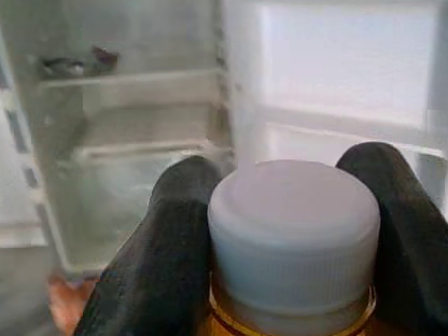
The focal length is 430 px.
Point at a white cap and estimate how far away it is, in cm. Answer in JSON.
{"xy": [294, 225], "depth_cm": 6.6}
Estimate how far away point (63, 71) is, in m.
0.834
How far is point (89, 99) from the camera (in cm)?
109.2
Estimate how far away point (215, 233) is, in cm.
7.0
